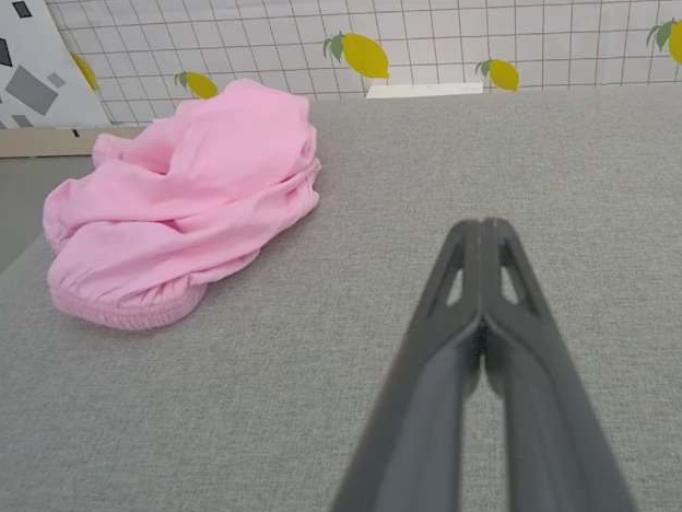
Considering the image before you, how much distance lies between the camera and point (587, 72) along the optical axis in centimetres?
86.5

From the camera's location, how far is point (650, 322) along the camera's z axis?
23.8 cm

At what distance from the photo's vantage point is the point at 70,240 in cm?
32.4

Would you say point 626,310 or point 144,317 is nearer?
point 626,310

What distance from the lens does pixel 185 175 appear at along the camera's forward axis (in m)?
0.32

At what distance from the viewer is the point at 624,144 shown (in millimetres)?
343

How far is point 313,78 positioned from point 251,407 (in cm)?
86.4

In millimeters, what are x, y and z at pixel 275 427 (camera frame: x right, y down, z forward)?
(-27, 76, 259)

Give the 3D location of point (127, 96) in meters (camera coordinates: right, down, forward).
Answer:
(-0.431, -0.332, 1.172)

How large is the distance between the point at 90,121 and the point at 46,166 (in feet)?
0.60

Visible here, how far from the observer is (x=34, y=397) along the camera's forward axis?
0.32m

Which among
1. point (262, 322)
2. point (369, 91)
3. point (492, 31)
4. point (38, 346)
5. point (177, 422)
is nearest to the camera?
point (177, 422)

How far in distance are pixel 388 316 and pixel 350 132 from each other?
0.21 metres

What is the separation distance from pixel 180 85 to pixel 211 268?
0.91 m

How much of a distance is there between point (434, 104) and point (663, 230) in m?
0.25

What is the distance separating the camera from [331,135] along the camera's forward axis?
0.44 m

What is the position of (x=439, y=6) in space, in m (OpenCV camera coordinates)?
(0.165, -0.432, 0.862)

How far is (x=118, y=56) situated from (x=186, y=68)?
0.13 m

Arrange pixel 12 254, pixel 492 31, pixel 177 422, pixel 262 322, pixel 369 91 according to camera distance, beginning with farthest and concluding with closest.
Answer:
pixel 12 254 > pixel 369 91 > pixel 492 31 > pixel 262 322 > pixel 177 422

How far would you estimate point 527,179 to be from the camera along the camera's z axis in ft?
1.10

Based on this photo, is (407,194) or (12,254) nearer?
(407,194)

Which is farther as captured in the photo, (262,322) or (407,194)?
(407,194)

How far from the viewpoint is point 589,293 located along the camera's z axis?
259 millimetres
